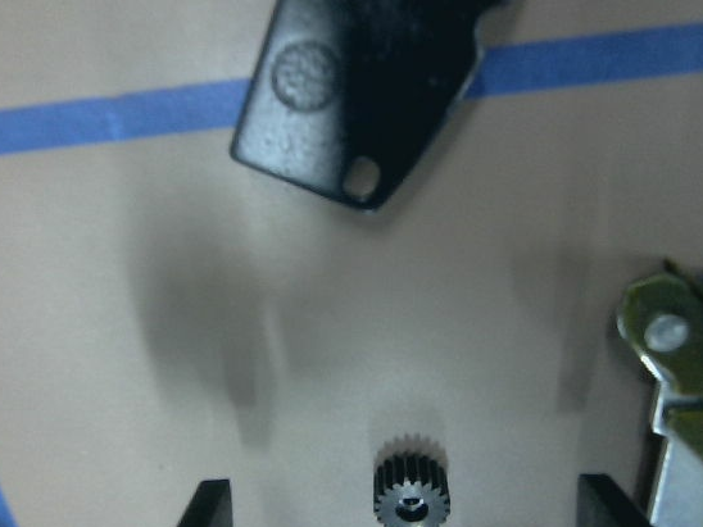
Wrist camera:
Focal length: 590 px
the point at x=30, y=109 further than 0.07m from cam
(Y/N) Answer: Y
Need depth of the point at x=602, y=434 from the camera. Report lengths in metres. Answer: 0.165m
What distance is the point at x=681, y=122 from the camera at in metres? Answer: 0.133m
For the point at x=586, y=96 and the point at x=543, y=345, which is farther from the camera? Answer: The point at x=543, y=345
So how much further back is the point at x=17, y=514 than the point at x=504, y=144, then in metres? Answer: 0.048m
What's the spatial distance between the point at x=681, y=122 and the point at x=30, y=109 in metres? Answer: 0.147m
